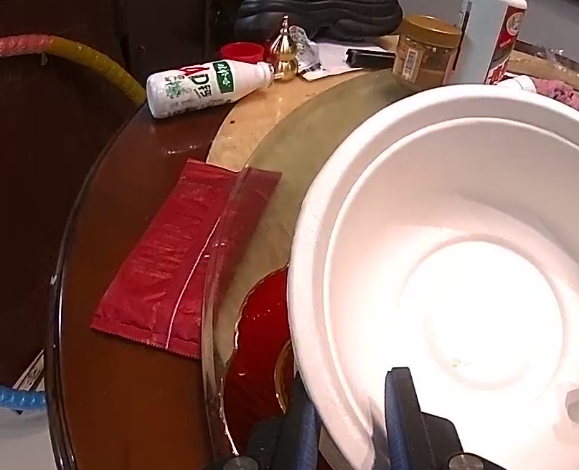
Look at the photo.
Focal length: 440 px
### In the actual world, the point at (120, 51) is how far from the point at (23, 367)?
About 93.9 centimeters.

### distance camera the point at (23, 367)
Its depth is about 104.5 centimeters.

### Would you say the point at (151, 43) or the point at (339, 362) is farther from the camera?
Probably the point at (151, 43).

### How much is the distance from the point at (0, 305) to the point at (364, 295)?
Looks like 113.3 centimeters.

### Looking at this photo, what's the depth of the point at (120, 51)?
Somewhere near 117.6 centimeters.

